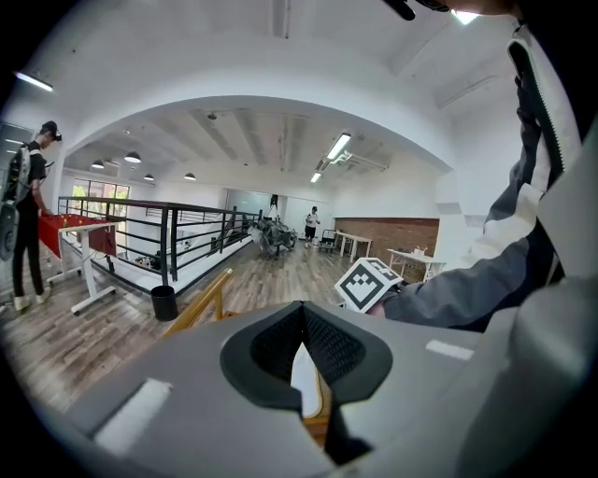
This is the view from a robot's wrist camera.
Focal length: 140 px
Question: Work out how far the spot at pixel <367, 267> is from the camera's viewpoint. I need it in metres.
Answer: 0.21 m

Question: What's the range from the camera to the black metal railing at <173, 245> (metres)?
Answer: 1.25 m

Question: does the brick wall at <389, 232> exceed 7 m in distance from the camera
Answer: No

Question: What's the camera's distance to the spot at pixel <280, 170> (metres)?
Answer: 5.64 m

